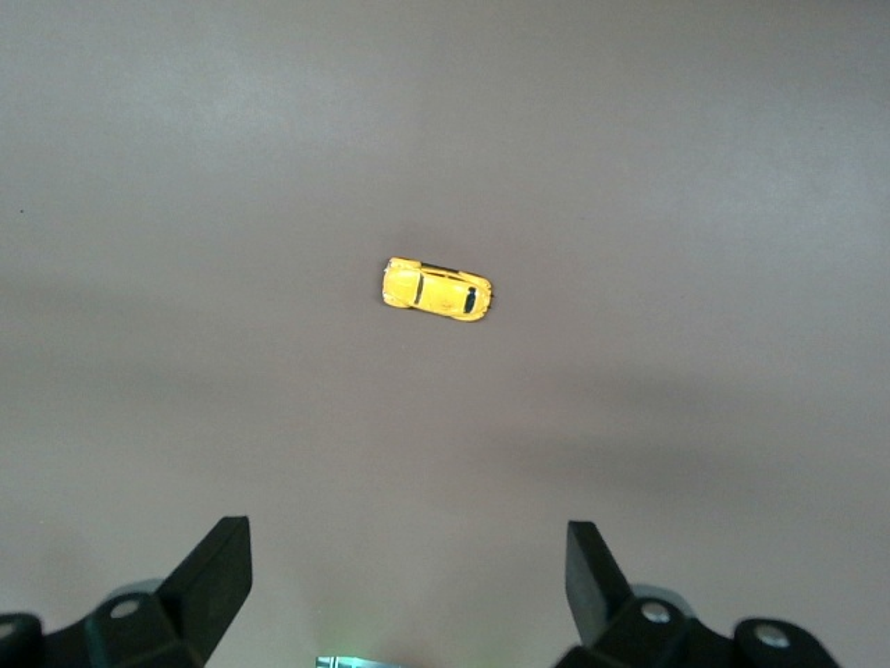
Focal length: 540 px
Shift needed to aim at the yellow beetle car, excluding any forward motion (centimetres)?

right 1 centimeter; up 6 centimeters

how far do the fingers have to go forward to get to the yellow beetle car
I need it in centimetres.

36 centimeters

